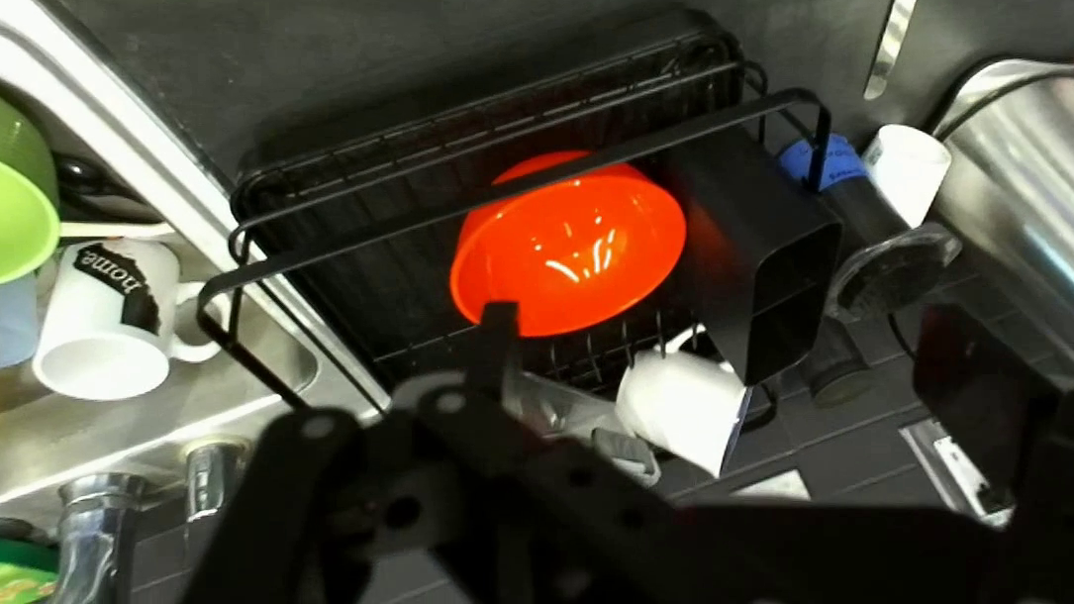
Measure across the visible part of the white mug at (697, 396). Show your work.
Actual size ≈ 9.6 cm
Edge pixels: (634, 363), (741, 420)
Size in the image = √((741 − 634)² + (420 − 363)²) = 121 px
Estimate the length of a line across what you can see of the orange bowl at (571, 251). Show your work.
Actual size ≈ 13.8 cm
Edge pixels: (452, 294), (683, 217)
Size in the image = √((683 − 452)² + (294 − 217)²) = 243 px
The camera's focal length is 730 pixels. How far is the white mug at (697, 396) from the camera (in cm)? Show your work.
Depth = focal length × actual size ÷ size in the image = 730 × 9.6 ÷ 121 = 57.9 cm
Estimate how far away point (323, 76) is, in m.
0.38
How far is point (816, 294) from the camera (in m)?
0.42
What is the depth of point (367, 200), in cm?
41.1
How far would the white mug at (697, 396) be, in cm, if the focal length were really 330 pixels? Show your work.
Depth = focal length × actual size ÷ size in the image = 330 × 9.6 ÷ 121 = 26.2 cm
